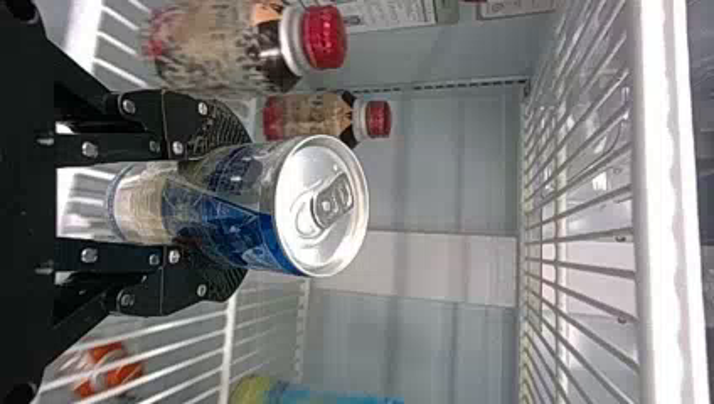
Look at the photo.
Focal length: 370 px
What distance is the spot at (669,283) from the camera at? Reply in plain English. -> The camera is 0.113 metres from the spot at (669,283).
Judging from the image, how far is the can at (236,206) from the spot at (558,327)? Reply in plain English. -> Estimated: 0.246 metres.
